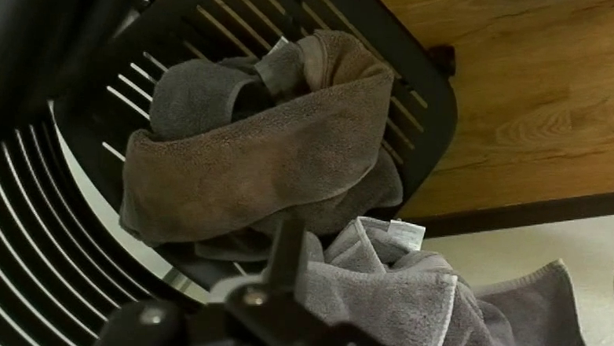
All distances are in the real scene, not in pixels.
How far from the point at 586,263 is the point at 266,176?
0.609 metres

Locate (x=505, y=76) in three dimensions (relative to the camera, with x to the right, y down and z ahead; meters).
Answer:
(0.435, -0.211, 1.229)

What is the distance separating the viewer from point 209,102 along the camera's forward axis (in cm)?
72.0

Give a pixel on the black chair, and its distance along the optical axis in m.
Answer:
(436, 131), 0.776 m

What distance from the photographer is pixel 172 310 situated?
4.43 inches

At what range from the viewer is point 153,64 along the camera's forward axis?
86.8cm

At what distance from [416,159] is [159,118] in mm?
345

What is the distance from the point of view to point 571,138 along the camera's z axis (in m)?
1.240

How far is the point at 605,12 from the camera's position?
3.747ft

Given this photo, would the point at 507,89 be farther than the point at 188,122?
Yes

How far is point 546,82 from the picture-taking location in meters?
1.212

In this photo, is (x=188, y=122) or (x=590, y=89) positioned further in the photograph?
(x=590, y=89)

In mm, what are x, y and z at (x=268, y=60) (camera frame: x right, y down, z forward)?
(-46, -141, 727)

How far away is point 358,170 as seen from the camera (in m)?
0.765

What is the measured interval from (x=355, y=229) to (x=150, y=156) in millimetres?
281

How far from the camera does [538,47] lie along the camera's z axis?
119.4 cm

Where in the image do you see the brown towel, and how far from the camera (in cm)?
(266, 163), 75.4 cm

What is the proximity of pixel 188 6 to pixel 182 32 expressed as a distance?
0.124ft

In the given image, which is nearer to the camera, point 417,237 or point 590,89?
point 417,237
